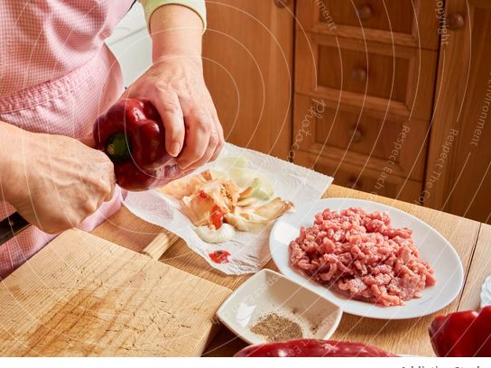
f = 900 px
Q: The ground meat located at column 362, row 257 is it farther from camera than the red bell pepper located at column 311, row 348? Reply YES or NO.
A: YES
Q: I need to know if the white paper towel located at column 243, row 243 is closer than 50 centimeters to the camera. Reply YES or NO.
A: NO
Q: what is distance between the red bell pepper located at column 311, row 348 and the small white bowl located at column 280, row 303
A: Approximately 16.6 centimeters
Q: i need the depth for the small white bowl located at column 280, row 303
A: Approximately 97.2 centimeters
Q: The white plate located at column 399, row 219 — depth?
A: Approximately 109.5 centimeters
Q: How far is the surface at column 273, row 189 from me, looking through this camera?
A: Approximately 117.4 centimeters
